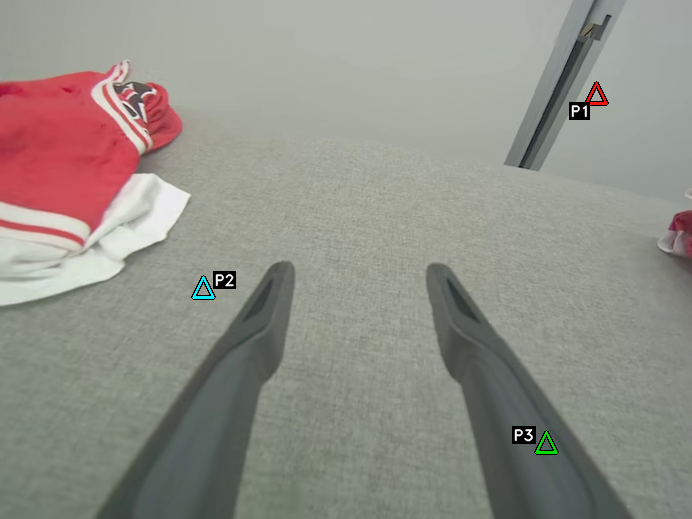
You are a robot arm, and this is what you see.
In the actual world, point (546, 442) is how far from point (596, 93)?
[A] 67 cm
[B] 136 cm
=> A
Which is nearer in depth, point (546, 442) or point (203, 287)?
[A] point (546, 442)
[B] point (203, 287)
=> A
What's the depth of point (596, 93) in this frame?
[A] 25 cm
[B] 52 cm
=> B
